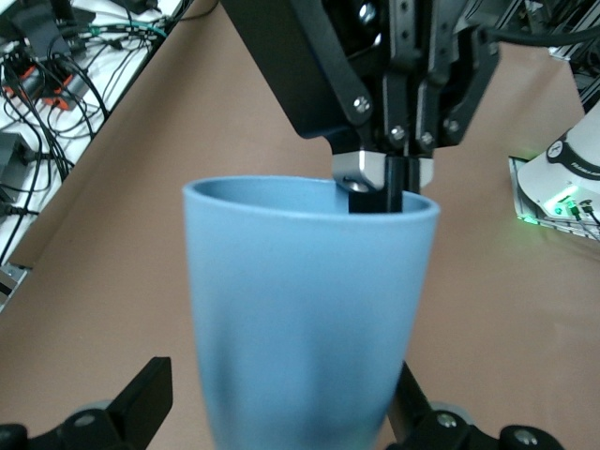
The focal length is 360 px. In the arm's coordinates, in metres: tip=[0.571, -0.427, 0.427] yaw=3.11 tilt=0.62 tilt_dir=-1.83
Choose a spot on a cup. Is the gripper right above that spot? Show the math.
Cup: pixel (300, 320)
Going straight down, the gripper lands at: (280, 366)
Gap right in the picture: about 0.000 m
Gap up in the picture: about 0.003 m
Picture right, in the arm's axes = (cos(yaw), sin(yaw)) = (cos(3.11), sin(3.11)) = (-1.000, 0.032)
Picture up, in the arm's axes = (-sin(yaw), cos(yaw)) = (-0.032, -1.000)
Move = gap right * picture right + gap up * picture up = 0.000 * (-1.000, 0.032) + 0.003 * (-0.032, -1.000) = (0.000, -0.003) m
New position = tip + move = (0.571, -0.427) + (0.000, -0.003) = (0.571, -0.430) m
Distance to move = sqrt(0.000^2 + (-0.003)^2) = 0.003 m
Lined up (within 0.02 m)? 0.003 < 0.02, so yes
